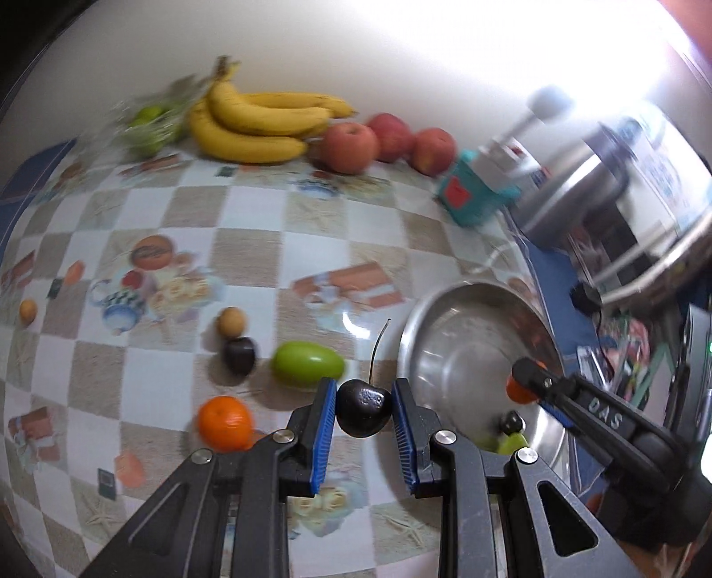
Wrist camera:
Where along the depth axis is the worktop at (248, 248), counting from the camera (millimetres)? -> Maybe 236 millimetres.
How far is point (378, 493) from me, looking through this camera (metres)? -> It's about 0.185 metres away.
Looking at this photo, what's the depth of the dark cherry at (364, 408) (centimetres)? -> Estimated at 11.3 centimetres.
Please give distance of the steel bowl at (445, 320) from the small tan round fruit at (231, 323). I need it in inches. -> ~7.9 inches
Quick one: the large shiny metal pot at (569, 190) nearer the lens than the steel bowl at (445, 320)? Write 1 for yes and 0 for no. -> 0
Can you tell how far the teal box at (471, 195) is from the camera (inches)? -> Maybe 12.3 inches.
